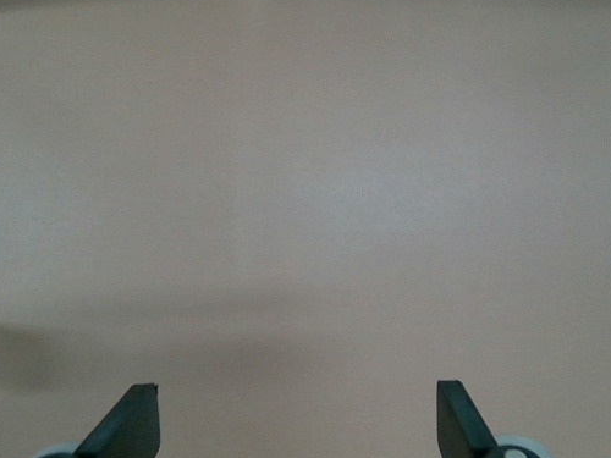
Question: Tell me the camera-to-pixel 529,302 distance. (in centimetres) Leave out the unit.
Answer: 63.9

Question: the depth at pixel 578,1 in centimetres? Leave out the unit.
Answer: 64.4

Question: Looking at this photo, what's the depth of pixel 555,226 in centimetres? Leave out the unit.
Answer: 63.9

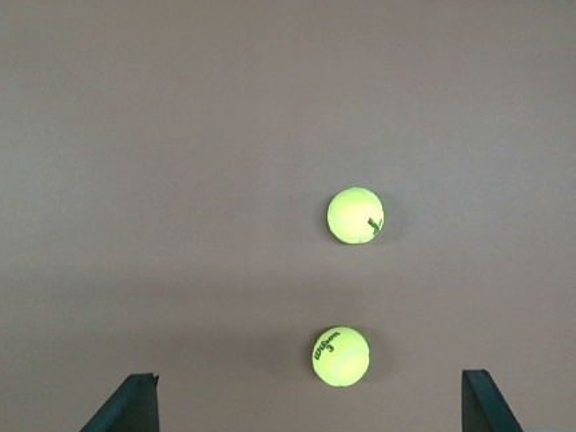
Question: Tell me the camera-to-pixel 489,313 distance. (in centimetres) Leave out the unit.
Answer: 63.0

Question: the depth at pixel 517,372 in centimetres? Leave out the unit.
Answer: 62.4

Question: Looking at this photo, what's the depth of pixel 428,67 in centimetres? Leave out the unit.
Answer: 64.5

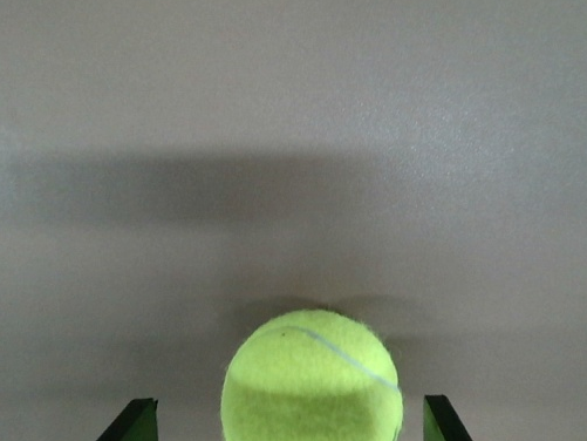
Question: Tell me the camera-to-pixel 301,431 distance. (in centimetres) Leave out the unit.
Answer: 14.7

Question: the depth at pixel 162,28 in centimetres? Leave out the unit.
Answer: 18.8

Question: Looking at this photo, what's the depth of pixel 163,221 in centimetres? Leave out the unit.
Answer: 19.6

